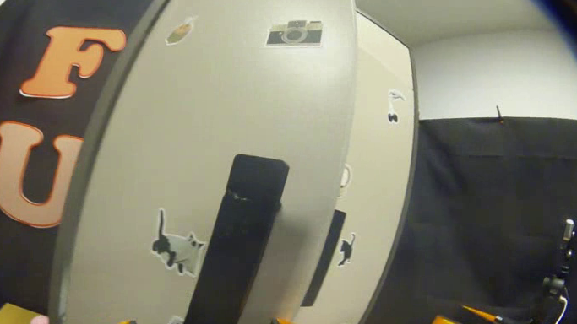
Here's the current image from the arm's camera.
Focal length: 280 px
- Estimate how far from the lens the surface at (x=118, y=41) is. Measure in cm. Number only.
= 60.1
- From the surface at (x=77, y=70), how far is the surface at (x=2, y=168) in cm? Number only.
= 36.9
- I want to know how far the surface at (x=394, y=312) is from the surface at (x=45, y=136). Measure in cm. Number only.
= 136.2
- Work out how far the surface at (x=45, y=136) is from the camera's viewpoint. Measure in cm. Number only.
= 47.2
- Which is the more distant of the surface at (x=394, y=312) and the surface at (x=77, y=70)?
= surface at (x=394, y=312)
